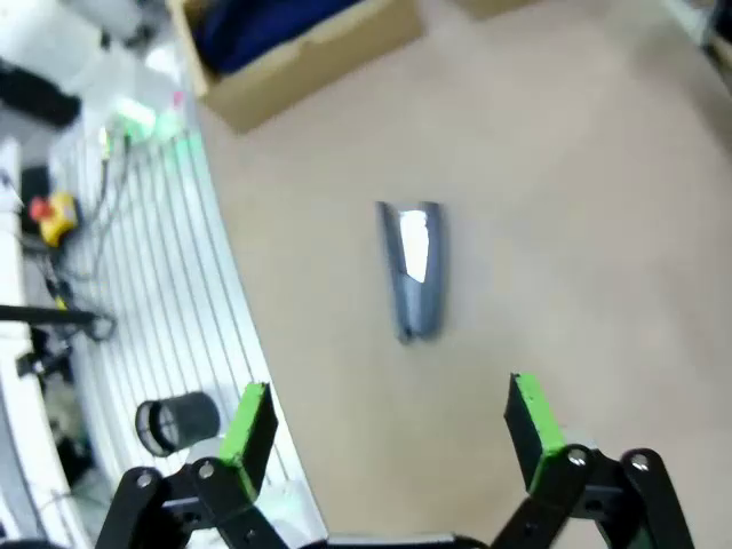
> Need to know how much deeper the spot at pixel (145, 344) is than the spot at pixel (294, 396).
222 millimeters.
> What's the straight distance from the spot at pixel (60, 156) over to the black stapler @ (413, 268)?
879 millimeters.
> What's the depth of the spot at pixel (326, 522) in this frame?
364 millimeters.
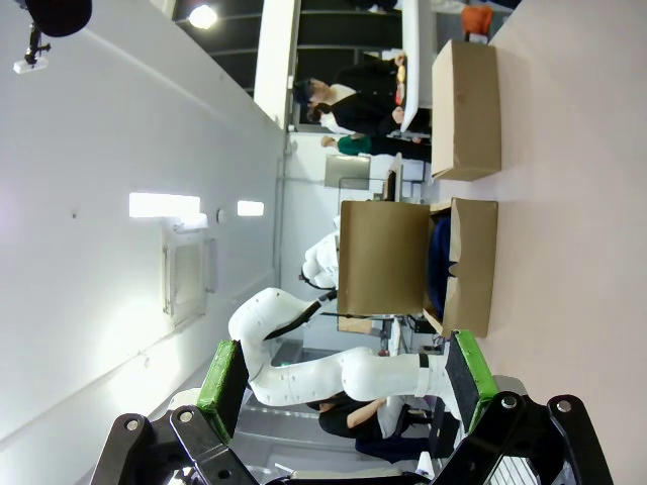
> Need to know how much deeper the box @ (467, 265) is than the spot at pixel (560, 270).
225 millimeters.
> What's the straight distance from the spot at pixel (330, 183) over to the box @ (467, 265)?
4791 millimeters.
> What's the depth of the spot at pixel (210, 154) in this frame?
3251 millimeters.
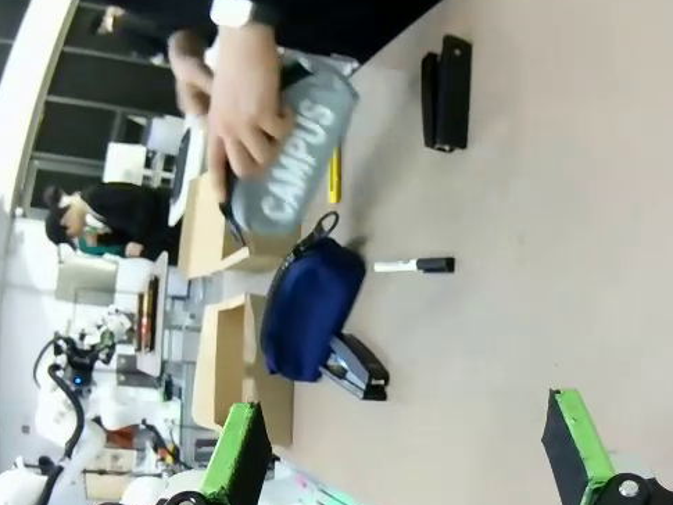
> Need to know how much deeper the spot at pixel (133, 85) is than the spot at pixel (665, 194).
5223 millimeters.
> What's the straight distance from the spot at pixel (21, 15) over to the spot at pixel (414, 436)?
6466 millimeters.
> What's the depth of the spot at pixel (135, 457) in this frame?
2934 millimeters.
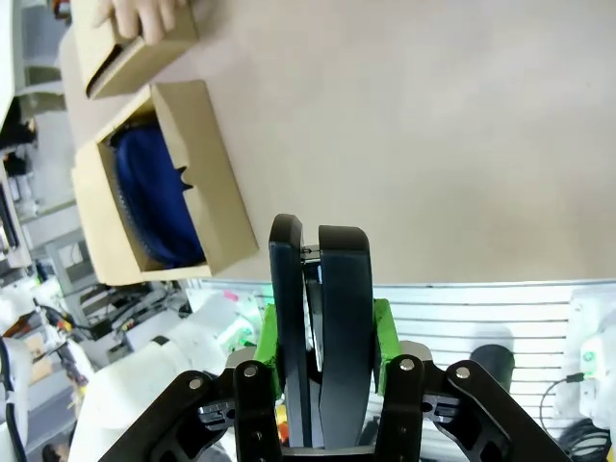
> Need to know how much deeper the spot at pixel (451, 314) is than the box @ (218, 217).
92 millimeters.
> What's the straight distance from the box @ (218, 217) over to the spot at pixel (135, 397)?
358 millimeters.
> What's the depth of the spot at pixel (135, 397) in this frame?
502 millimeters.
